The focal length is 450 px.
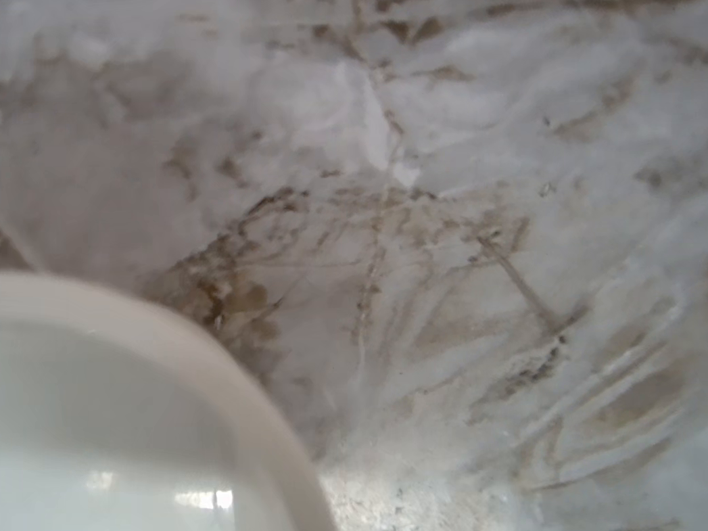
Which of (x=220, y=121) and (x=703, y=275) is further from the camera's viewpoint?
(x=703, y=275)

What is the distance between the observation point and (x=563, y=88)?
5.37 inches

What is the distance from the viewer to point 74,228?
4.27 inches

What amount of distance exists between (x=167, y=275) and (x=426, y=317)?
0.234 feet

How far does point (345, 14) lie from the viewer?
0.122 meters

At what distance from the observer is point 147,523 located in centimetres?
11.7

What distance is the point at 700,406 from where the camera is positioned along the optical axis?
0.498 ft

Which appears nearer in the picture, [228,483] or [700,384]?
[228,483]

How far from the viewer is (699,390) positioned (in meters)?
0.151

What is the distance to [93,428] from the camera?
111 mm

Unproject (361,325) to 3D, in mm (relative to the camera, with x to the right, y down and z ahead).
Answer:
(1, 16, 129)

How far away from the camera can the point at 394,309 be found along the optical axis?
13.1 cm

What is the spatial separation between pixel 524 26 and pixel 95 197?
11.6 cm

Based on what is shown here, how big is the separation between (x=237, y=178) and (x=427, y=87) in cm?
5.3

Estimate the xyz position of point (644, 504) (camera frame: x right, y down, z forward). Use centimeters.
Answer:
(7.9, 6.5, 15.1)

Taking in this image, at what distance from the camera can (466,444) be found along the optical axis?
138 mm

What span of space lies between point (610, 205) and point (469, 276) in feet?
0.127

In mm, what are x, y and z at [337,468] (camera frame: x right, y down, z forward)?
(-5, 55, 130)

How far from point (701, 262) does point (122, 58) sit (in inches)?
6.24

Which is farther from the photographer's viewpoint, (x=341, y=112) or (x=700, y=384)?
(x=700, y=384)

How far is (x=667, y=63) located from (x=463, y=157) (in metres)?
0.052
